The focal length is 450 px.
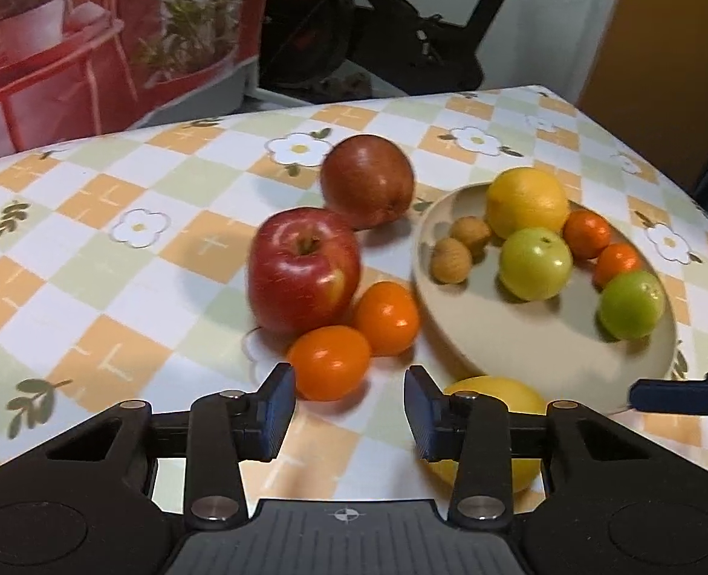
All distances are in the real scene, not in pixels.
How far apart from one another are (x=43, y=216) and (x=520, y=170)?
0.354m

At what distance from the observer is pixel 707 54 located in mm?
563

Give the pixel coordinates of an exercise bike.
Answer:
(392, 17)

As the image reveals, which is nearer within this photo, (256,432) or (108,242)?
(256,432)

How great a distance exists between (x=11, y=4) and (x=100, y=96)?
11.87 inches

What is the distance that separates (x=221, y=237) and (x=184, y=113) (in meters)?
0.911

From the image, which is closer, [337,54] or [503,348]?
[503,348]

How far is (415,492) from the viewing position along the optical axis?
0.649 ft

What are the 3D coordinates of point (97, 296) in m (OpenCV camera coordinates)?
(-0.157, 0.007, 0.245)

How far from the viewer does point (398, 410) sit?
0.745ft

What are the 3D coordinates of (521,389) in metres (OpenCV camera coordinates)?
(0.073, 0.045, 0.184)

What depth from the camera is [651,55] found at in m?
0.631

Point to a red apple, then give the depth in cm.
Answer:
(303, 271), 21.1 cm

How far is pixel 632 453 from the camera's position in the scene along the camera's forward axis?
0.231ft

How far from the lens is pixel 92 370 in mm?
214

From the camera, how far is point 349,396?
0.752ft

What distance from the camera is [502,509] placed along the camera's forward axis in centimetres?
6.2

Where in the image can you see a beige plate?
(447, 337)

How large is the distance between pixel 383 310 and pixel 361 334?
1.7 cm

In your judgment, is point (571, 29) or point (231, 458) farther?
point (571, 29)

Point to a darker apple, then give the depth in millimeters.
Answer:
(366, 180), 276 millimeters
